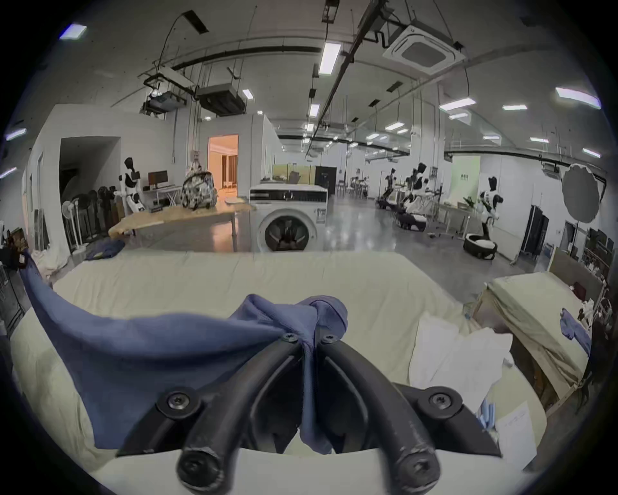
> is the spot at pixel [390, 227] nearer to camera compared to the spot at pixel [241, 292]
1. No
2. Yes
1.
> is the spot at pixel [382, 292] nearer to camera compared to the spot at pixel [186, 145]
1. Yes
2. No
1.
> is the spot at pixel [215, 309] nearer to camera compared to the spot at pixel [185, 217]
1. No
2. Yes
2.
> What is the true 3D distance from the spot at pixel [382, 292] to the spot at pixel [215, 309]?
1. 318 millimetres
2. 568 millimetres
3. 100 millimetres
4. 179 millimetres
2.
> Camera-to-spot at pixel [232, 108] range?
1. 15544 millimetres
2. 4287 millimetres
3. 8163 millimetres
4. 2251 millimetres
2.
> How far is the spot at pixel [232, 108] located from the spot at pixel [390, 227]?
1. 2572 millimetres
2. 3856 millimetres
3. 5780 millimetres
3.
